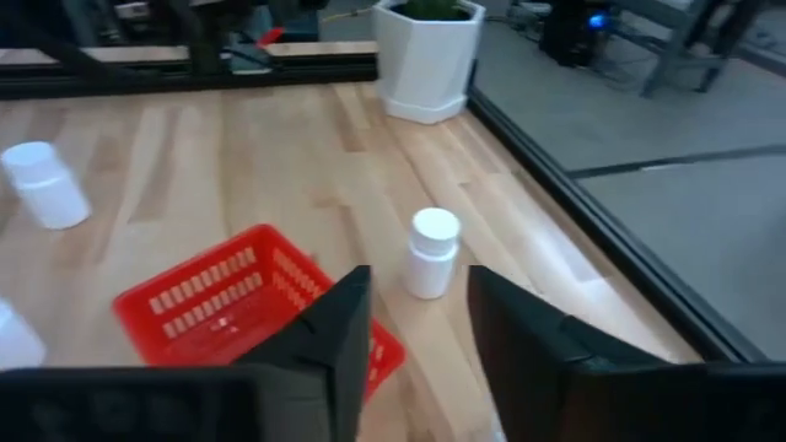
### In a 1x2 grid whose cells are indexed by decreasing x, which cell contains the basket at pixel (252,281), column 1 or column 0?
Column 1.

### Suppose a robot drags the basket at pixel (252,281) a little to the right. Relative to the image, is that toward the centre or away from the centre?
Toward the centre.

